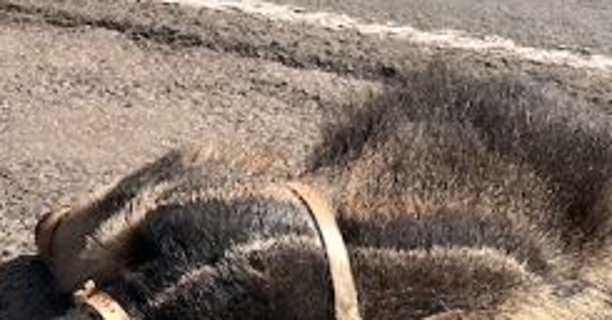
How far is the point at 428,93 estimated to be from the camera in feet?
10.5

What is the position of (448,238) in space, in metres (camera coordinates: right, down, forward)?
(0.26, 0.14, 2.50)

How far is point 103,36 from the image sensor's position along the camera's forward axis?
554 centimetres

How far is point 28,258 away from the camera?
3236mm

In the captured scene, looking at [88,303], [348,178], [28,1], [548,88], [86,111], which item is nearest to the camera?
[88,303]

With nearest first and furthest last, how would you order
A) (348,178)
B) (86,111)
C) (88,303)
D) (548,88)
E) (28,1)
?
1. (88,303)
2. (348,178)
3. (548,88)
4. (86,111)
5. (28,1)

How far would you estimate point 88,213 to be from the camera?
2.89 meters

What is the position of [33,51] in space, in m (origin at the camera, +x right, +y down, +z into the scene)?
(-1.04, -0.42, 5.28)

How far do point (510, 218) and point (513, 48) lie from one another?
280cm

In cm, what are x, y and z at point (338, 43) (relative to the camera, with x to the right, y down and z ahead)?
(13, -46, 537)

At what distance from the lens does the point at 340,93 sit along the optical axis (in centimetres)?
468

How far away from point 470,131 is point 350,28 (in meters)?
2.77

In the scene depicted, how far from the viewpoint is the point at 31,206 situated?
3.59 m

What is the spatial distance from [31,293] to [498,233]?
1090mm

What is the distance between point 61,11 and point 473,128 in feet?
11.0

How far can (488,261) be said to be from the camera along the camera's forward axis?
8.23 feet

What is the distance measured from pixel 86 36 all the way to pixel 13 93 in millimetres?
922

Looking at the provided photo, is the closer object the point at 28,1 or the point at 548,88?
the point at 548,88

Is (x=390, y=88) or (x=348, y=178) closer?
(x=348, y=178)

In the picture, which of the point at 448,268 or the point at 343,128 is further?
the point at 343,128

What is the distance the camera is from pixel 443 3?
6371 mm

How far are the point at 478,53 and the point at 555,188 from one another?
8.18 ft

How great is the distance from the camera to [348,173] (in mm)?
2805
